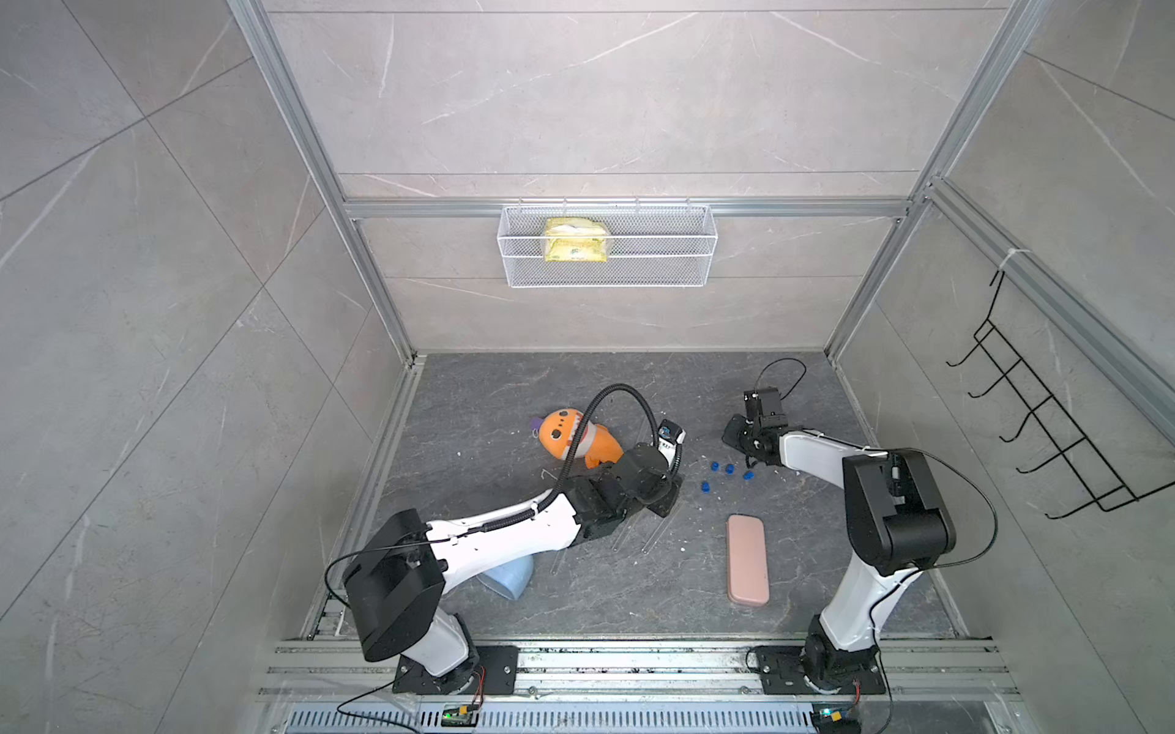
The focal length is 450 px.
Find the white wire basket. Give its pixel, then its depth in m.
(539, 246), 0.887 m
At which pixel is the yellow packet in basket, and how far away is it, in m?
(583, 245), 0.877 m
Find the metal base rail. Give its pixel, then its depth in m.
(601, 689), 0.747 m
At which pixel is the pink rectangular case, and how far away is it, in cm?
(747, 566), 84.0 cm
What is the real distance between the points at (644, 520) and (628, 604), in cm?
16.7
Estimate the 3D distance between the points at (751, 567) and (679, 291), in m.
0.648
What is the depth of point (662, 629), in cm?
80.0
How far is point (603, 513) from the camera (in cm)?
58.1
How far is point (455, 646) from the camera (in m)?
0.608
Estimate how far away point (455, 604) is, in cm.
82.8
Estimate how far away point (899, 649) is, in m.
0.788
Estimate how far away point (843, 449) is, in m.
0.598
